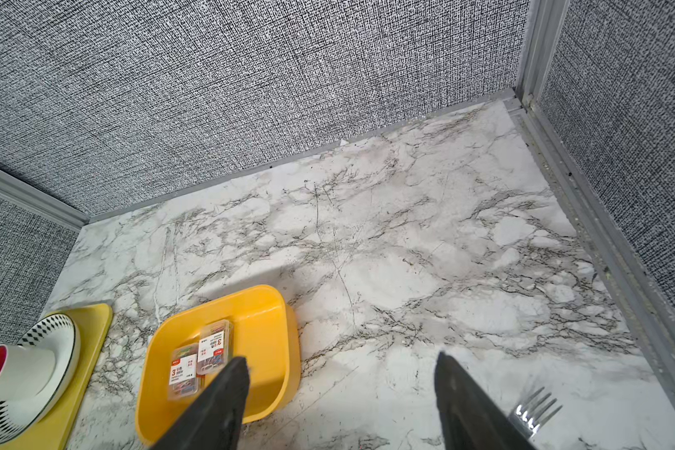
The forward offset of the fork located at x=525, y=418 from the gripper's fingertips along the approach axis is 13 centimeters.
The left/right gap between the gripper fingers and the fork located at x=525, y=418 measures 21 centimeters to the right.
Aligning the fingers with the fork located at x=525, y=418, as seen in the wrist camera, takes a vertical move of 25 centimeters down.
